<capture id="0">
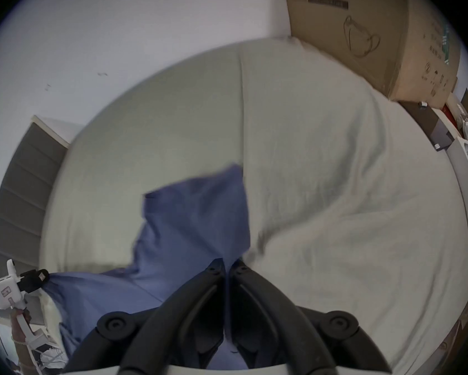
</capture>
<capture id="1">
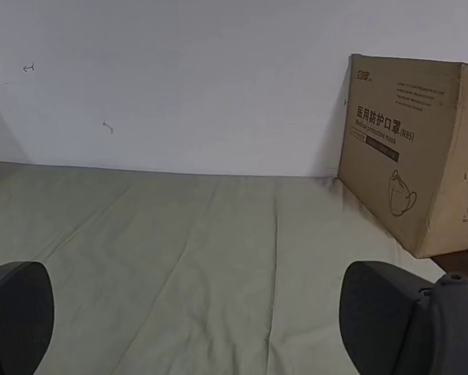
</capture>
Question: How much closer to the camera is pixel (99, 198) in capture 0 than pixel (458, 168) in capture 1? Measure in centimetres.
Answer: 40.1 cm

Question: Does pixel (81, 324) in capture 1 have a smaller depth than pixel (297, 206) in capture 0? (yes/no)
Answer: no

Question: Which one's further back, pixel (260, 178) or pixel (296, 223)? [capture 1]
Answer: pixel (260, 178)

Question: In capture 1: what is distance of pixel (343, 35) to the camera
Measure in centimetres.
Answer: 109.2 cm

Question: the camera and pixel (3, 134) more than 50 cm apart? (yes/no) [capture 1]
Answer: yes

